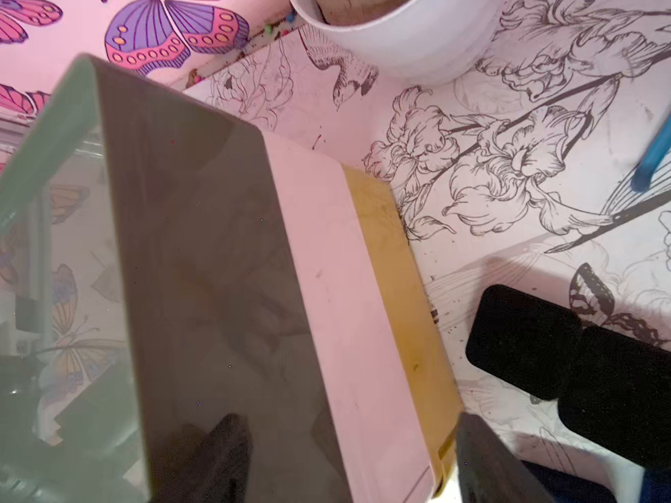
**Question:** please estimate depth for point (576, 62)
[1] 61.0 cm
[2] 36.2 cm
[3] 21.5 cm
**Answer:** [3]

**Question:** If I drew a straight line from point (576, 62) to point (604, 441), how long would it be?
[1] 33.9 cm
[2] 21.7 cm
[3] 13.9 cm
[4] 8.9 cm
**Answer:** [2]

**Question:** depth of point (527, 259)
[1] 39.9 cm
[2] 22.9 cm
[3] 69.5 cm
[4] 121.1 cm
**Answer:** [2]

**Question:** Point (273, 218) is how far from the camera?
[1] 15.2 cm
[2] 21.6 cm
**Answer:** [1]

**Question:** What's farther from the viewpoint: point (408, 157) or point (630, 414)?
[1] point (408, 157)
[2] point (630, 414)
**Answer:** [1]

**Question:** How far do you reckon point (273, 218) is from point (630, 414)?
[1] 12.6 cm
[2] 21.1 cm
**Answer:** [2]

**Question:** Need the farther of point (604, 441) and point (434, 166) from the camera.
[1] point (434, 166)
[2] point (604, 441)
**Answer:** [1]

